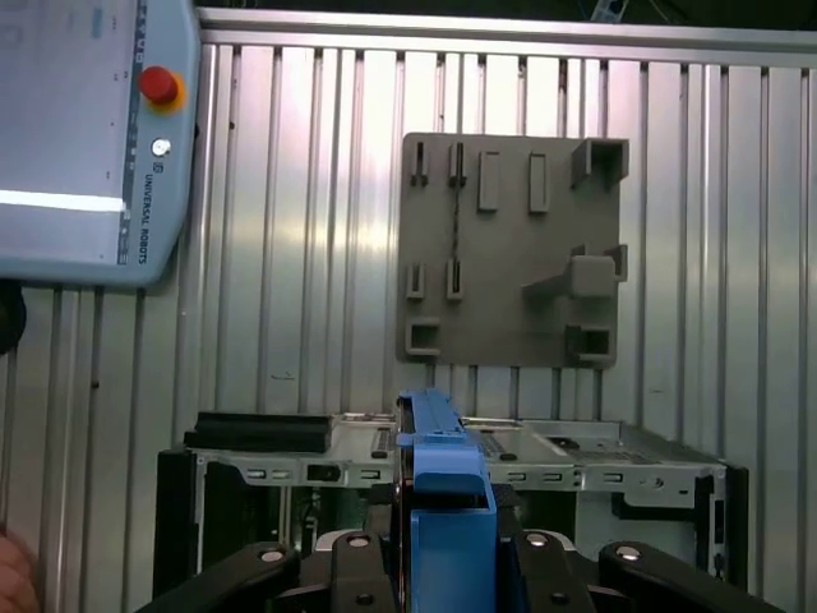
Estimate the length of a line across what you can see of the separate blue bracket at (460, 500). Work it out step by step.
Real size ~ 2.0 cm
Opposite edges: (414, 505), (493, 498)
Size in the image = sqrt((493 - 414)**2 + (505 - 498)**2) = 79 px
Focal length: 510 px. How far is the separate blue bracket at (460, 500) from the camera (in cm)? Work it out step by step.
Distance = focal length * real size / size in the image = 510 * 2.0 / 79 = 12.9 cm
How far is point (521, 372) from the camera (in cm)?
48.2
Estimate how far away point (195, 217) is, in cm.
48.6
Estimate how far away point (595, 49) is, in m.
0.493
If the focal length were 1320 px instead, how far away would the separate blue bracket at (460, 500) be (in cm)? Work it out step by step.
Distance = focal length * real size / size in the image = 1320 * 2.0 / 79 = 33.4 cm
